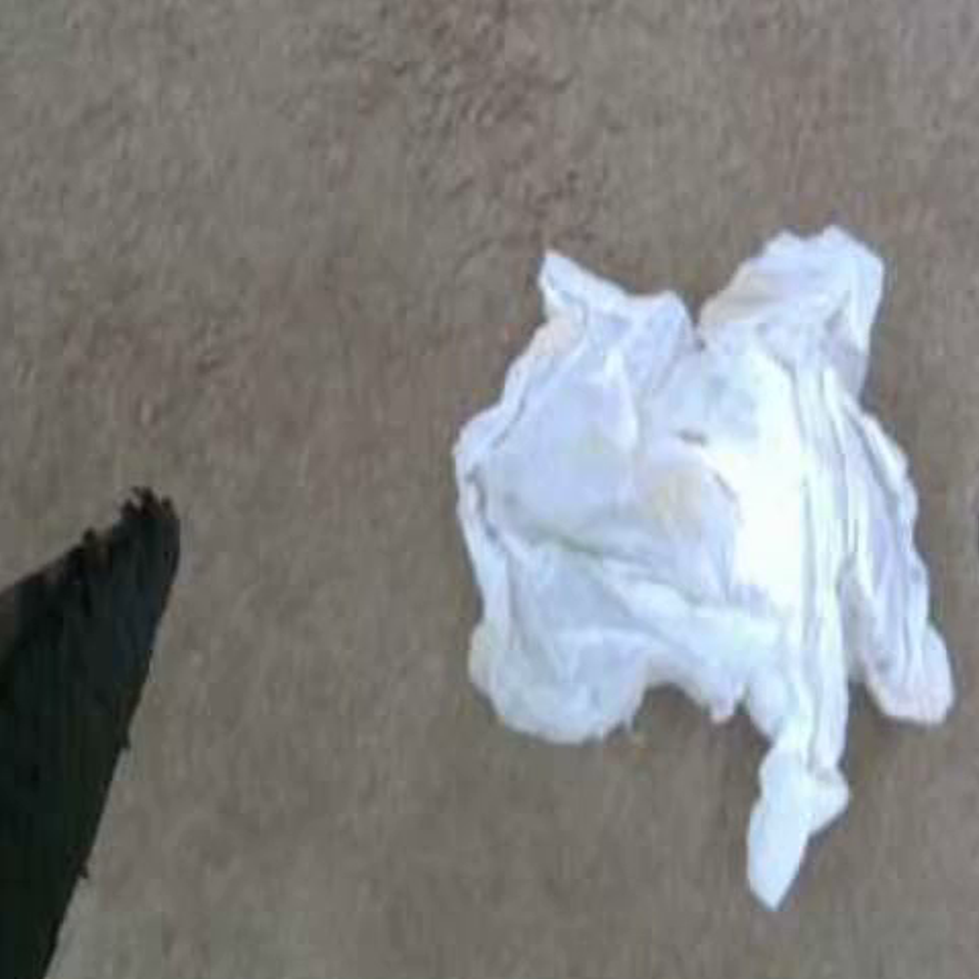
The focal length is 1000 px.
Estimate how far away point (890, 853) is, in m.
0.221
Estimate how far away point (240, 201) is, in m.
0.257
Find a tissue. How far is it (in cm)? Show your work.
Location: (702, 516)
Opposite edges: (478, 596), (920, 557)
Size in the image = √((920 - 478)² + (596 - 557)²) = 444 px
Actual size ≈ 9.8 cm
Distance from the camera = focal length · actual size / size in the image = 1000 · 9.8 / 444 = 22.1 cm
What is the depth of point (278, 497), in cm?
24.7
